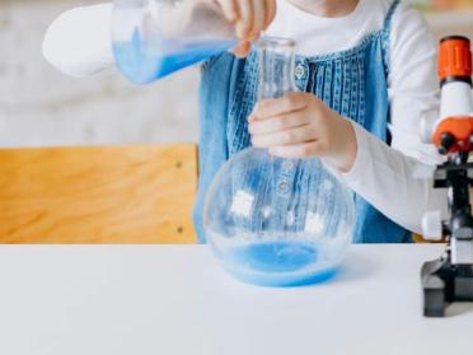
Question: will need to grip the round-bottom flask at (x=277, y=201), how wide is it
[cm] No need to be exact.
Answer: 13 centimetres

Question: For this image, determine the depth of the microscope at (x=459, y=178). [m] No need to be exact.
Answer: 1.16 metres

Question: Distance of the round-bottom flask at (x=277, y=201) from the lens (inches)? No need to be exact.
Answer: 48 inches

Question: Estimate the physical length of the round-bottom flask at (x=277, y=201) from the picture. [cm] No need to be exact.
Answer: 21 centimetres

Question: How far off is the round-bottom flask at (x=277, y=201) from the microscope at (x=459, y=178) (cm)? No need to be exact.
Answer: 16 centimetres

